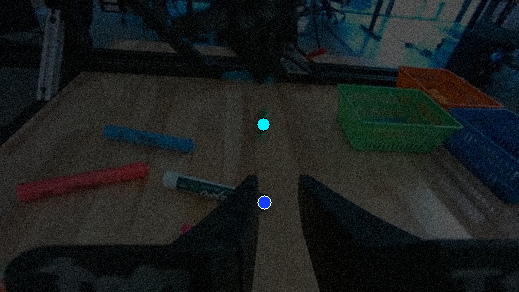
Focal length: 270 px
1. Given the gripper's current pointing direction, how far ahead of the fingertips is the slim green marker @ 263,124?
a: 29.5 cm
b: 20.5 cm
a
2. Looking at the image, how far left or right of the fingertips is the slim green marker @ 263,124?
0.2 cm to the left.
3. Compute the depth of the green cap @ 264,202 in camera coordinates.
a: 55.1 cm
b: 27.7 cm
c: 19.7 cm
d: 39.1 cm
b
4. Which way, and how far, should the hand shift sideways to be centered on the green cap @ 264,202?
0.4 cm to the left.
